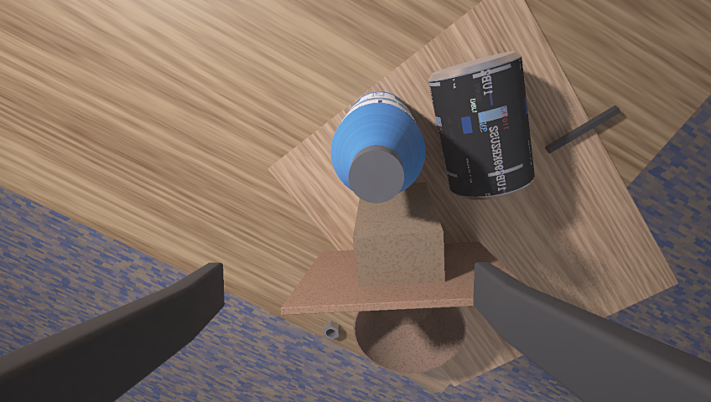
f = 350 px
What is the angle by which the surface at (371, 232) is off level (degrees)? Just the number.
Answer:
89
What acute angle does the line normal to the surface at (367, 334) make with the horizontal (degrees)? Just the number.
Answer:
26
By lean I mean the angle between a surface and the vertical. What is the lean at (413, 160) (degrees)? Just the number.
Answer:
29
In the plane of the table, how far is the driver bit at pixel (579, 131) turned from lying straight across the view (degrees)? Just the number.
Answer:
36
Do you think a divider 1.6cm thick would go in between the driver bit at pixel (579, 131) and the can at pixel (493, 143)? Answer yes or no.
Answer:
Yes
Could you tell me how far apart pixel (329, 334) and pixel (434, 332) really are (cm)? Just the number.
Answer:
13.1
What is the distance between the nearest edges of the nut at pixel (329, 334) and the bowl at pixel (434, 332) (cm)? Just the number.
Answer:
4.4
